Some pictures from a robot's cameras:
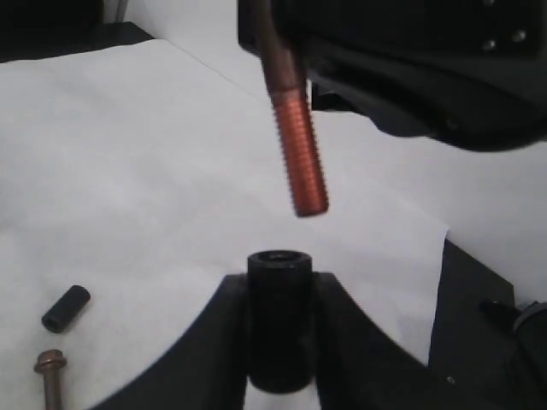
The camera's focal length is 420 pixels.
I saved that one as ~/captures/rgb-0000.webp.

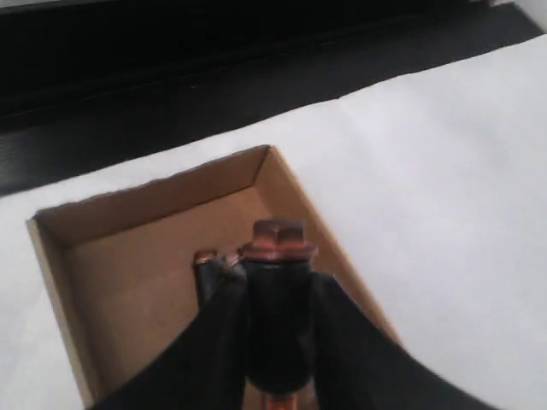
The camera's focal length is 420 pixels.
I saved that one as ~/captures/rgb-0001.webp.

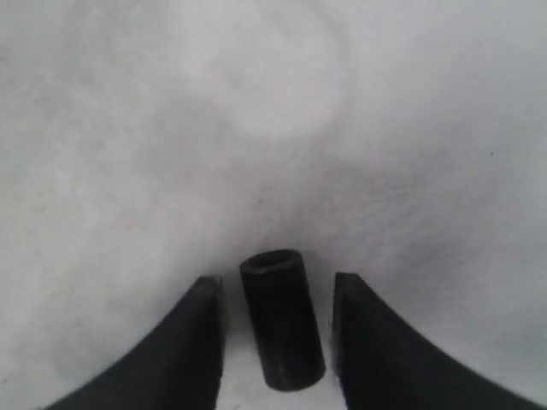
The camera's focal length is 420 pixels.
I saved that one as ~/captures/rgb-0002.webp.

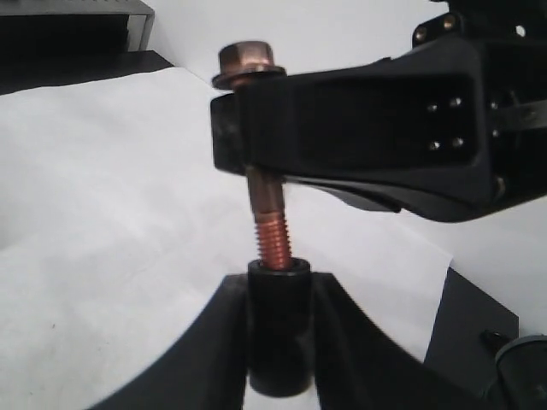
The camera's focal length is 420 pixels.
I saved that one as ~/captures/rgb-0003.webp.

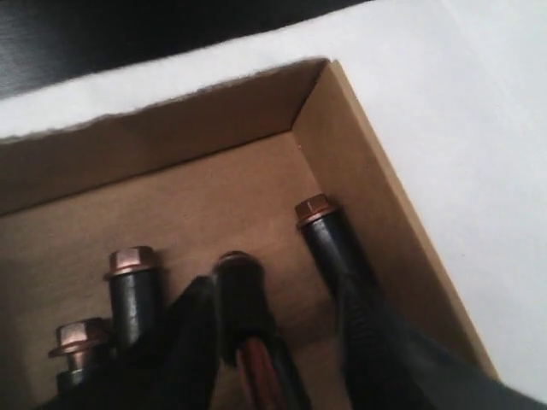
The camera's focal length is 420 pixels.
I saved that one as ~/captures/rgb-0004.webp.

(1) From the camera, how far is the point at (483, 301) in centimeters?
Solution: That's 19.4 centimeters.
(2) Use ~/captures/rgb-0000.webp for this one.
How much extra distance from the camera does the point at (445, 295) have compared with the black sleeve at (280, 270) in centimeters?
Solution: by 44.5 centimeters
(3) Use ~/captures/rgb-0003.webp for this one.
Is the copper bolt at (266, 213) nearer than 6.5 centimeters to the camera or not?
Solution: No
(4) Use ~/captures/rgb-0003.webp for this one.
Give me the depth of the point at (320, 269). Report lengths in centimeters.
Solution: About 52.9 centimeters.
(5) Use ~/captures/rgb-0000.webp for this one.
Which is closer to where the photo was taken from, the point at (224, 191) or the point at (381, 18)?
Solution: It's the point at (381, 18).
